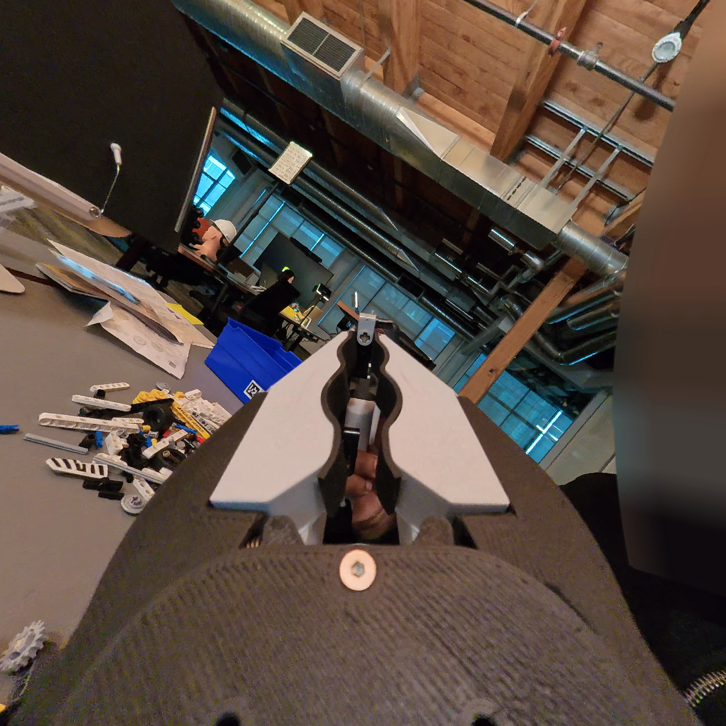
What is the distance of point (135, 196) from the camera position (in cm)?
41.4

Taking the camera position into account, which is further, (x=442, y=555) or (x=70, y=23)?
(x=70, y=23)

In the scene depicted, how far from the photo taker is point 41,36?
0.949 feet

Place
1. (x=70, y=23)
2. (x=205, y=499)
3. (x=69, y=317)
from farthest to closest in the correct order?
(x=69, y=317)
(x=70, y=23)
(x=205, y=499)

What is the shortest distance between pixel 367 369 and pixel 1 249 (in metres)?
0.62

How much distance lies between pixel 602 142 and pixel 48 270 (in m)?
3.54

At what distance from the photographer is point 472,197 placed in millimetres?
2700

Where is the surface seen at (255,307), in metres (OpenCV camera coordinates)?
(-0.892, -0.461, 2.534)

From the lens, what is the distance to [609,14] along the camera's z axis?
6.062ft

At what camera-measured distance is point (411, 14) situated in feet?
8.14

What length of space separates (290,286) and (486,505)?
264.9cm

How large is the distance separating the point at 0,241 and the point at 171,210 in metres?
0.25

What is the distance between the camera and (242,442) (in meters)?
0.08

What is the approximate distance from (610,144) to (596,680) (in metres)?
3.55

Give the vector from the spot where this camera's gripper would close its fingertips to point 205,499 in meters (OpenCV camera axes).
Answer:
(-0.034, 0.043, -0.088)

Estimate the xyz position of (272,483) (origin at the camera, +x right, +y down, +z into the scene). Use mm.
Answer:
(-20, 27, 68)

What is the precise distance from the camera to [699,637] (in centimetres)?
18.3

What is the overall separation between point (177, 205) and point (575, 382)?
470.4cm

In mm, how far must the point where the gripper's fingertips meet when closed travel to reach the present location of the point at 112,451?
267

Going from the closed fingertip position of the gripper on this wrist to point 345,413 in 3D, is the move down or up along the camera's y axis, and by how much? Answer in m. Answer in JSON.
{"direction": "down", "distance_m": 0.041}

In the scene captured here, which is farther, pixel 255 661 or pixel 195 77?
pixel 195 77

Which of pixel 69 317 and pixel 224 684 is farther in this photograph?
pixel 69 317

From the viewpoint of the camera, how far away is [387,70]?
2.85 meters

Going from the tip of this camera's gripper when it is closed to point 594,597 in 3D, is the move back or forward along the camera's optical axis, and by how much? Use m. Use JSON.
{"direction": "back", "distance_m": 0.102}

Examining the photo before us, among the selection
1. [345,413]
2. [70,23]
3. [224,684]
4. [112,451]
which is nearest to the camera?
[224,684]

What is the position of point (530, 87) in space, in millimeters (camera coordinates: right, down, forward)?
(1157, -1902, 2101)

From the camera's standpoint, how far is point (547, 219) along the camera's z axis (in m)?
2.42
